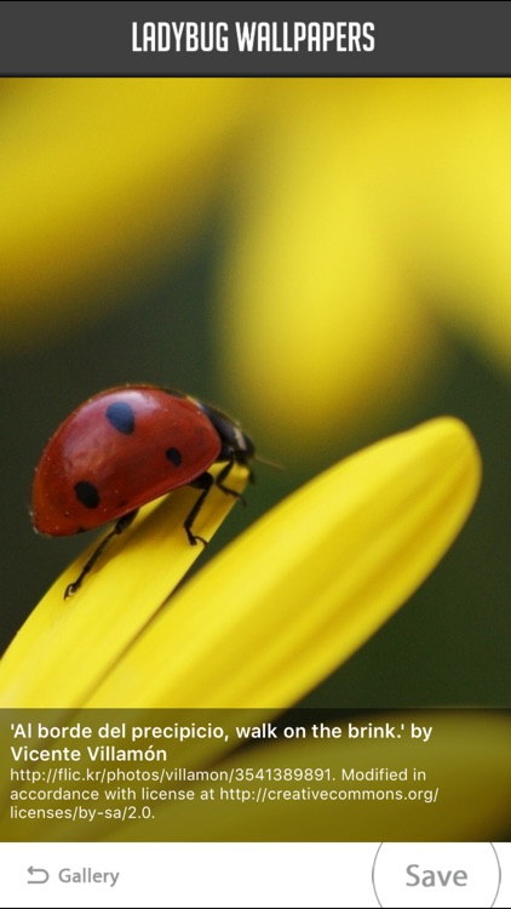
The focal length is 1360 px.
Is the yellow flower petal at (306, 581) less than 9.5 centimetres out from the lens? Answer yes or no.
Yes.
How far does point (247, 480) lie from the point of view of this shot?
4.5 centimetres.
Range to point (294, 148)?
4.4 centimetres.
So is point (290, 204) further from the camera than 9.5 centimetres, would you say? Answer yes or no.
No.
What's the depth of point (487, 764) in this frame?
4.4 centimetres.
Give me the direct distance from the yellow flower petal at (306, 581) to point (294, 148).
1.4 centimetres.
Next, the distance between point (487, 764) and point (247, 480).
1.2 centimetres.
